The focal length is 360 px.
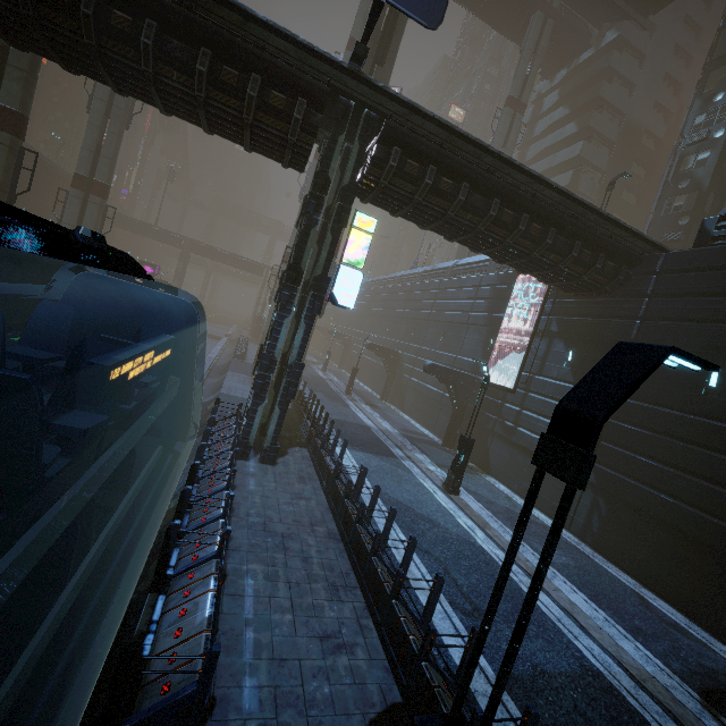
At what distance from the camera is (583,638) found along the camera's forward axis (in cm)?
844

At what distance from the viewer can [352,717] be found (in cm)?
509

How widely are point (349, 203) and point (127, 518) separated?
1034 centimetres

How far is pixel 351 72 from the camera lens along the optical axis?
33.4 ft

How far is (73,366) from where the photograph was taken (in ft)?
11.3

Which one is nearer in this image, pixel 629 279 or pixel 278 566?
pixel 278 566

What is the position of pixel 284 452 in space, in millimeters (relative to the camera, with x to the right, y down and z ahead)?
(-3051, 3446, 14047)

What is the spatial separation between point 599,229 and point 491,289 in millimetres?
9637

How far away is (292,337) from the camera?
14531 millimetres

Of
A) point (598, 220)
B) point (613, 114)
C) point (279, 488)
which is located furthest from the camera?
point (613, 114)

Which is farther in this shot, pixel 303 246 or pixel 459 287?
pixel 459 287

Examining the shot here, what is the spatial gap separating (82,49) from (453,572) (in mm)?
16891

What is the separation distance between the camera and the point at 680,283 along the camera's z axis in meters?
13.5

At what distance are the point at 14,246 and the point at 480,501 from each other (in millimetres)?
16272

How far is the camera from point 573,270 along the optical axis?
15016mm

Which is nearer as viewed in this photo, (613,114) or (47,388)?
(47,388)

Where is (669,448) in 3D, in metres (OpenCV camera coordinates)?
(10.49, 2.93, 12.41)

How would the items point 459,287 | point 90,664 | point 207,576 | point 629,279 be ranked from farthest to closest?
point 459,287 → point 629,279 → point 207,576 → point 90,664

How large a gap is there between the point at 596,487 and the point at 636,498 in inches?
67.0

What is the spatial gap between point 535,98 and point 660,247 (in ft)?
145

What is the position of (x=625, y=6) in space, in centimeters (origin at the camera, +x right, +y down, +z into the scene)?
(2196, -2984, 3036)

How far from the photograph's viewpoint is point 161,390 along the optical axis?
662cm

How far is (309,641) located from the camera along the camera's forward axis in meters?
6.08
